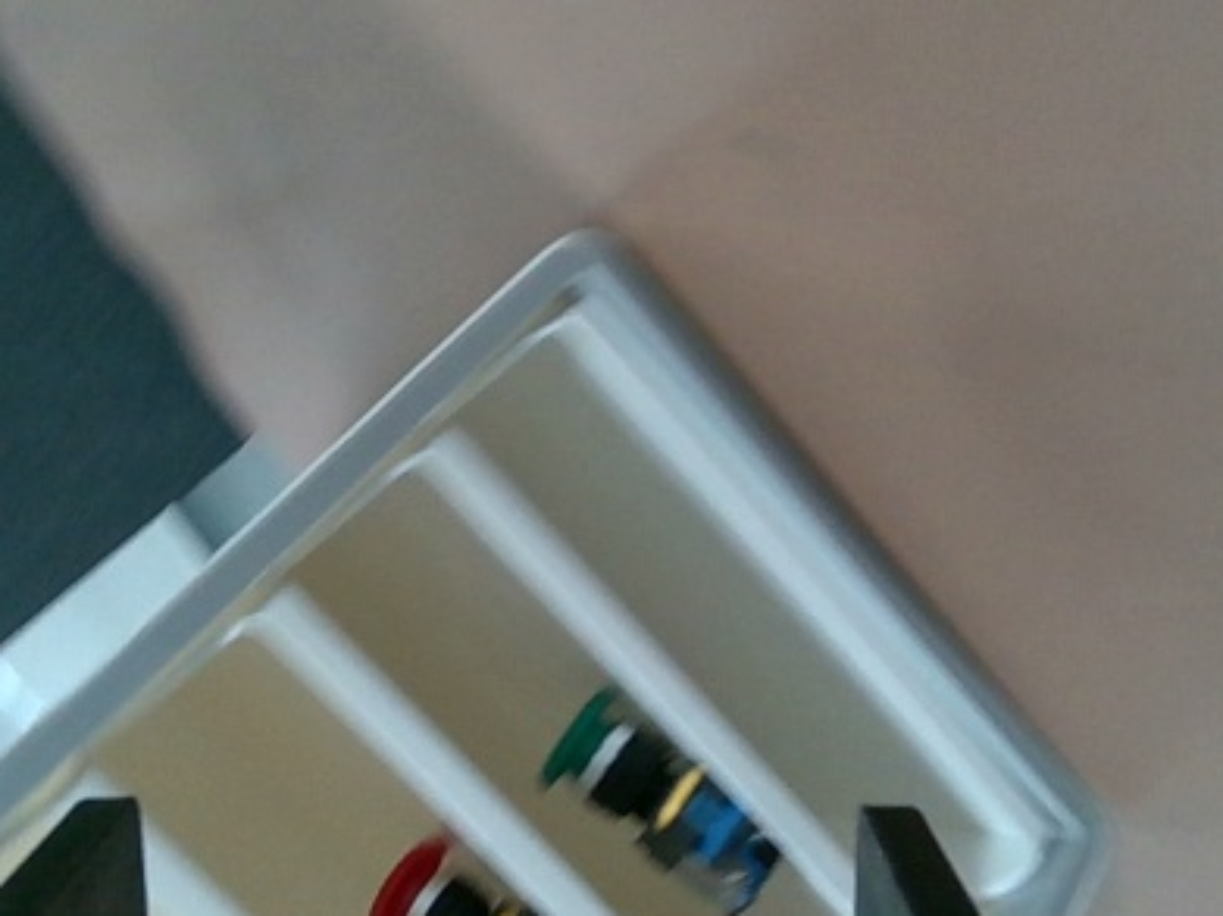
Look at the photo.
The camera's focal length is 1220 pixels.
Question: The green-capped button at x=645, y=776: how wide, in mm? Just the number.
Answer: 33

Question: Along whichever side is longest, how long is the green-capped button at x=645, y=776, in mm? Just the number.
Answer: 79

Question: Measure the cabinet at x=817, y=558 to the green-capped button at x=645, y=776, straight line. Report lengths in mm. Just the number.
Answer: 91

Question: Depth reading at the red button at x=455, y=908, in mm? Just the number.
Answer: 384

Question: Where along the depth axis is the green-capped button at x=645, y=776, counting from the camera, in mm? Just the number.
Answer: 385

